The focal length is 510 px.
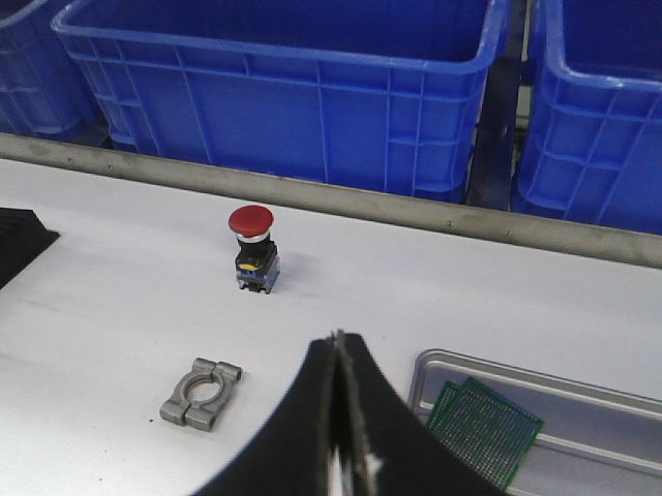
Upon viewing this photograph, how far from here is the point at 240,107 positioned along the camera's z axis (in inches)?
20.12

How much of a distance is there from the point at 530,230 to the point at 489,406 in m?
0.200

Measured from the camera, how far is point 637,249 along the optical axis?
483mm

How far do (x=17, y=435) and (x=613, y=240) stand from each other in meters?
0.525

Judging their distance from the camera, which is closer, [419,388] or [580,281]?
[419,388]

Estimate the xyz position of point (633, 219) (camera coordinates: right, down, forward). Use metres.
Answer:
(0.282, -0.015, 0.475)

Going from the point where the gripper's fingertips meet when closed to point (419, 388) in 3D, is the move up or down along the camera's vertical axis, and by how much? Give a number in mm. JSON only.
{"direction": "down", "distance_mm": 83}

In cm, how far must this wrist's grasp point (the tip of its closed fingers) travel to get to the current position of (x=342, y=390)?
2.6

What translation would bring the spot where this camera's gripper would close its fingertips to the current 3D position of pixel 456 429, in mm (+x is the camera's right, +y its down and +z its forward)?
(88, 104, 245)

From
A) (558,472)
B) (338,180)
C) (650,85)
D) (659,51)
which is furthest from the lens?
(659,51)

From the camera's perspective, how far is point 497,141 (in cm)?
57.6

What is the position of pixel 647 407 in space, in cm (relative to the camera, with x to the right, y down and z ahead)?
(23.0, 12.4, 37.0)

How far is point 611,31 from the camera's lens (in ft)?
2.122

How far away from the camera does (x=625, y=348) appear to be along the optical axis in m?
0.416

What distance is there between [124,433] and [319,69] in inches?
12.92

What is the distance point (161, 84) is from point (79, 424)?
32.4cm

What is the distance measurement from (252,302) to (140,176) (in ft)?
0.843

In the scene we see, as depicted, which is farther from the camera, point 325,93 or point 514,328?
point 325,93

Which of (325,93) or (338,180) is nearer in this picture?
(325,93)

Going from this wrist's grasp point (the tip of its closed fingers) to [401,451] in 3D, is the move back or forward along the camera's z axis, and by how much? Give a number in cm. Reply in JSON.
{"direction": "back", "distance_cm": 4.6}

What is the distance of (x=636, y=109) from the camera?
395mm

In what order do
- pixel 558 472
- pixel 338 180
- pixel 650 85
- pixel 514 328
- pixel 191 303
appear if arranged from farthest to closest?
1. pixel 338 180
2. pixel 191 303
3. pixel 514 328
4. pixel 650 85
5. pixel 558 472

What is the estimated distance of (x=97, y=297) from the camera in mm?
473

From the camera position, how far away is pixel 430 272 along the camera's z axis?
48.8 cm

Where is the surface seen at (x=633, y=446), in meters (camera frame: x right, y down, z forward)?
(0.209, 0.144, 0.351)

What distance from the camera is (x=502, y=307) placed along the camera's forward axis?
0.452m

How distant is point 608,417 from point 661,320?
0.122 m
